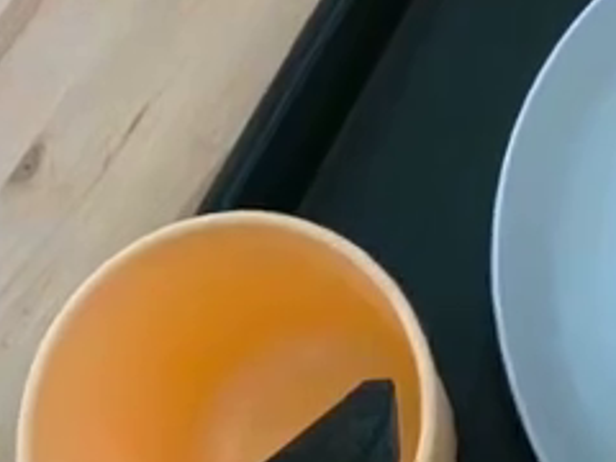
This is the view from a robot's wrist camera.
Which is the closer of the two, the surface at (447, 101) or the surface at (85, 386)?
The surface at (85, 386).
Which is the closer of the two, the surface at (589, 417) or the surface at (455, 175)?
The surface at (589, 417).
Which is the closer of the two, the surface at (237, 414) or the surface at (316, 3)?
The surface at (237, 414).
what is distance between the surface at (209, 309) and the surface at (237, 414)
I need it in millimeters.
50 mm.
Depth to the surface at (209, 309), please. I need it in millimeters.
230 mm.
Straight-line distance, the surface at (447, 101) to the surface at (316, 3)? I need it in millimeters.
79 mm.
